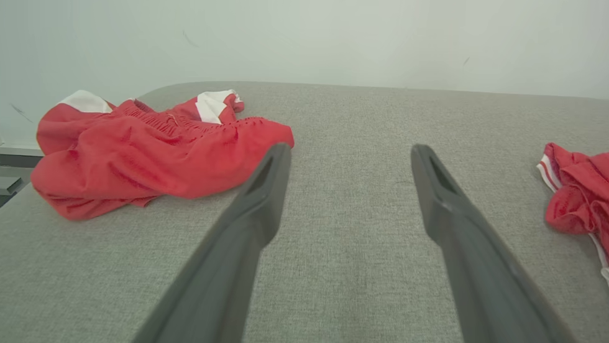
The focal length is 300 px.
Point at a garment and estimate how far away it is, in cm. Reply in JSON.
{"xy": [130, 154], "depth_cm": 23.9}
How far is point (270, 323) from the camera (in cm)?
17.8
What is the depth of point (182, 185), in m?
0.23
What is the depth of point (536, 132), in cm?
35.5
